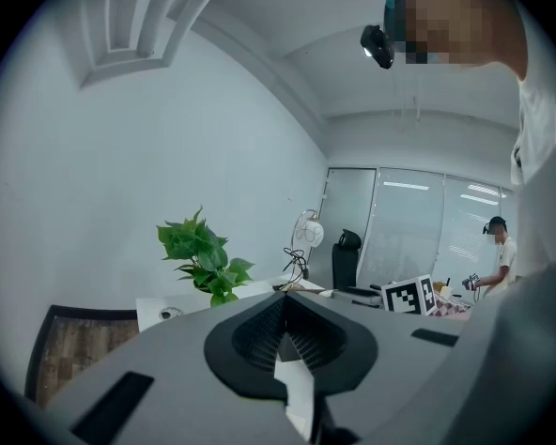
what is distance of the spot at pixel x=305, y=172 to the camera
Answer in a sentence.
Seen from the camera, the spot at pixel x=305, y=172 lies at a depth of 2135 millimetres.
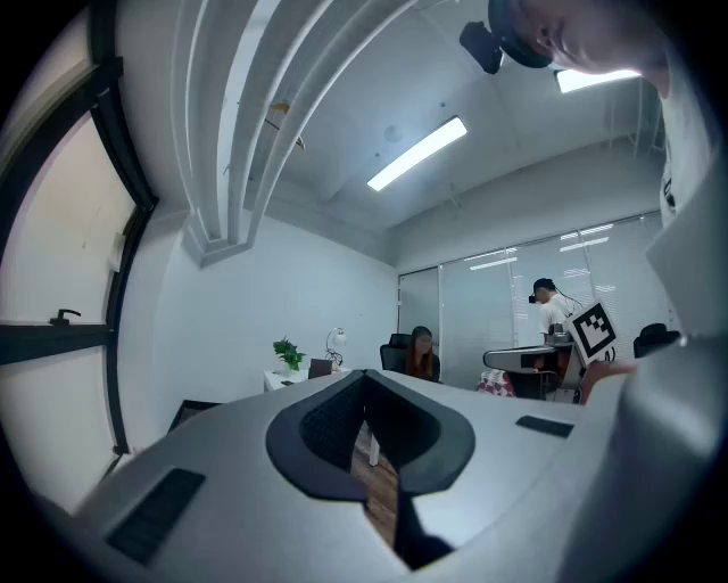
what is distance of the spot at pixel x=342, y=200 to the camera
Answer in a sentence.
Seen from the camera, the spot at pixel x=342, y=200 lies at a depth of 3071 millimetres.
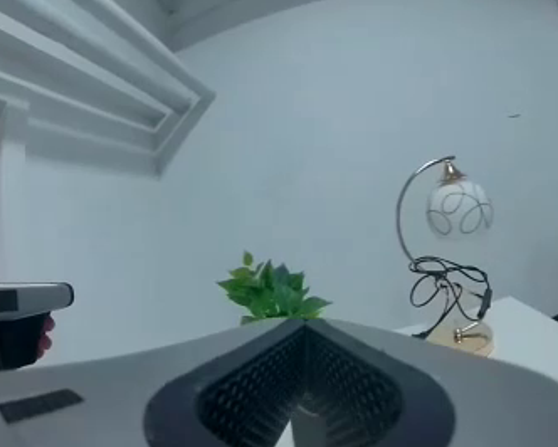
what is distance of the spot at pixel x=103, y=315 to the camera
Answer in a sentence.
Seen from the camera, the spot at pixel x=103, y=315 lies at a depth of 1137 millimetres.
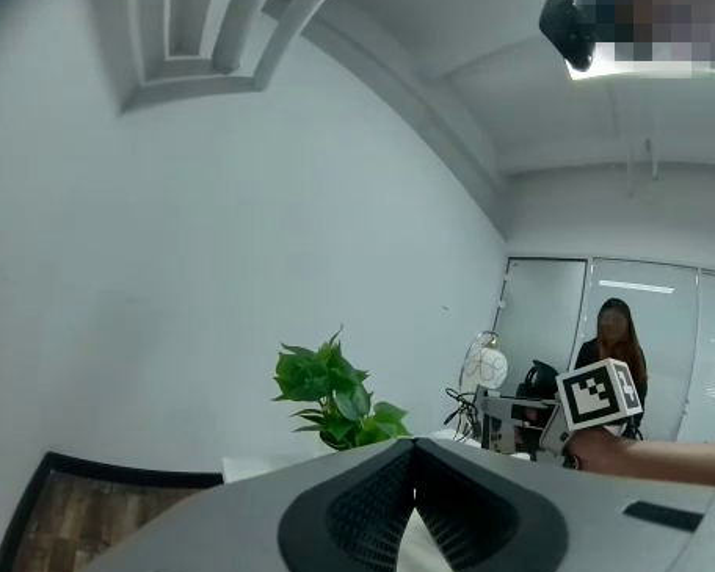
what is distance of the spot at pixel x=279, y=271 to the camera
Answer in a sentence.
Seen from the camera, the spot at pixel x=279, y=271 lies at a depth of 1185 millimetres.
